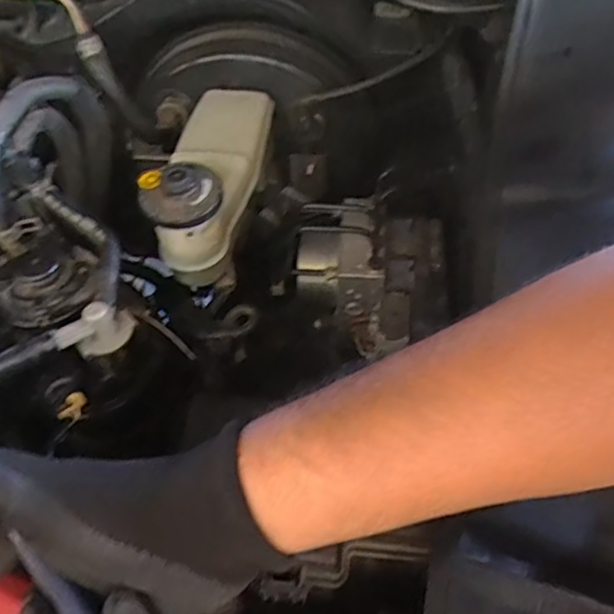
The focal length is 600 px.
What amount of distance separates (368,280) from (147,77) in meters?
0.330

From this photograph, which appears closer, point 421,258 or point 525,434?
point 525,434

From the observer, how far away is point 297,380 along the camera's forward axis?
619 millimetres

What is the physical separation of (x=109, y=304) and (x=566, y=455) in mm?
269

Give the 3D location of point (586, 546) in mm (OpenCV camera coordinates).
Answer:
(127, 109, 271)

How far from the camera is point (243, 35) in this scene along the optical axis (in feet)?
1.854

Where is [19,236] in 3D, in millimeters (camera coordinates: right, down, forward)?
(-206, -50, 428)

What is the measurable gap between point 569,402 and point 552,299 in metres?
0.041

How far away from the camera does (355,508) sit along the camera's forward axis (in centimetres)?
22.7

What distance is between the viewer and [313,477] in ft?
0.737

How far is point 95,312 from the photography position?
0.357m

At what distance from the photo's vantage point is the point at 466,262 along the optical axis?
401 mm

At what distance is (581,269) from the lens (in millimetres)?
231

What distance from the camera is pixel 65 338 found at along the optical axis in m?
0.351

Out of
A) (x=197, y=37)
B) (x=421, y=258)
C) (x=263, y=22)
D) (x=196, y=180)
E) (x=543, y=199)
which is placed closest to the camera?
(x=543, y=199)

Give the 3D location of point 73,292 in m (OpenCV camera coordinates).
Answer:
(-0.149, -0.009, 0.381)

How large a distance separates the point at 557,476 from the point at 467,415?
42 millimetres

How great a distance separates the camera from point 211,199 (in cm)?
40.0

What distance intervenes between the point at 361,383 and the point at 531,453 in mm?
66

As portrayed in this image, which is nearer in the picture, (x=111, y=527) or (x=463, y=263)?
(x=111, y=527)

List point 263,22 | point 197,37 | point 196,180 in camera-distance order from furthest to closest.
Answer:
1. point 197,37
2. point 263,22
3. point 196,180

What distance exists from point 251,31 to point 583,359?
47.0cm

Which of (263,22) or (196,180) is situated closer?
(196,180)
